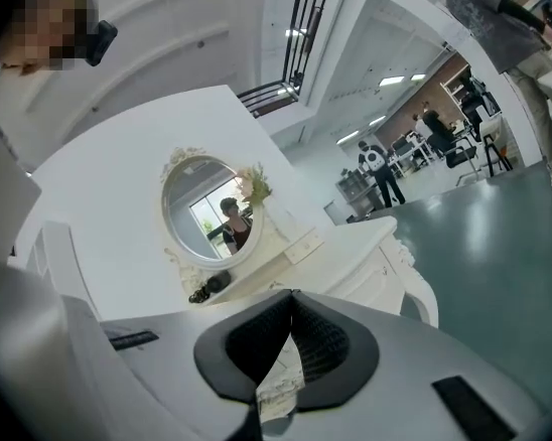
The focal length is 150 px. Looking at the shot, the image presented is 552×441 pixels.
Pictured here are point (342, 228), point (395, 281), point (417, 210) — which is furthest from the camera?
point (417, 210)

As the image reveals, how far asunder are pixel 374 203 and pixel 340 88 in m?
2.678

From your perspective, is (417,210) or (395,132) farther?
(395,132)

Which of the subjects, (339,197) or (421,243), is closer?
(421,243)

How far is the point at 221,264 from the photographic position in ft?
2.260

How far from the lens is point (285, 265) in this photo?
2.281ft

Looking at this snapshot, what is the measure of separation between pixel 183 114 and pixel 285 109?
2.340m

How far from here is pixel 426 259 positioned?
88.7cm

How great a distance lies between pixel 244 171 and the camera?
614 mm

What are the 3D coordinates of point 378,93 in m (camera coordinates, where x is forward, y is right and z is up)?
(2.749, 2.668, 3.457)

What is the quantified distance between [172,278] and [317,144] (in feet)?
13.524

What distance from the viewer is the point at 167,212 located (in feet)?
2.379

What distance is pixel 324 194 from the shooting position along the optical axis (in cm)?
347.5

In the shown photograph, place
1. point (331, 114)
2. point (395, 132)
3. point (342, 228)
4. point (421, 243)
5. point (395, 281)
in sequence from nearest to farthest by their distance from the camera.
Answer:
point (395, 281)
point (342, 228)
point (421, 243)
point (331, 114)
point (395, 132)

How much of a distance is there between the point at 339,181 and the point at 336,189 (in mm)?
218

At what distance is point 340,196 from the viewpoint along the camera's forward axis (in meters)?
3.467

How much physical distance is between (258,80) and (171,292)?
17.351ft

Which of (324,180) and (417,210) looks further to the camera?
(324,180)

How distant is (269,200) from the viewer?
631 mm

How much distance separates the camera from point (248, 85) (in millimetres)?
3599

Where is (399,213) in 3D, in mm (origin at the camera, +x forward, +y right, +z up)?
(1911, 1909, 84)

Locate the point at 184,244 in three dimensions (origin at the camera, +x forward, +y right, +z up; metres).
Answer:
(0.717, -0.459, -0.121)

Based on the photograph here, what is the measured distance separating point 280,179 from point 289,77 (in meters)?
3.459
